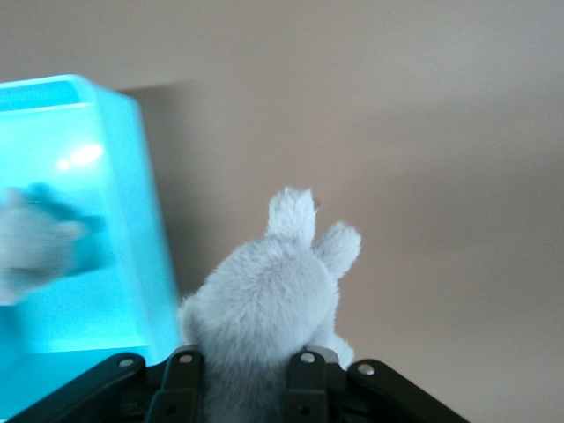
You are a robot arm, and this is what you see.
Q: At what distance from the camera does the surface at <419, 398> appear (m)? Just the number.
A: 0.097
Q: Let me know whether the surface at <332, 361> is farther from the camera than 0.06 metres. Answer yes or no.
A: Yes.
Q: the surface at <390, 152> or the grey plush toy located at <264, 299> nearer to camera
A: grey plush toy located at <264, 299>
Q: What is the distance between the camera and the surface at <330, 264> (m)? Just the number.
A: 0.155
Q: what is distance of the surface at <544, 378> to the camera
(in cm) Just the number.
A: 43.5
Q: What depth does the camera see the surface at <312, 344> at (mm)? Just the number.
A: 126
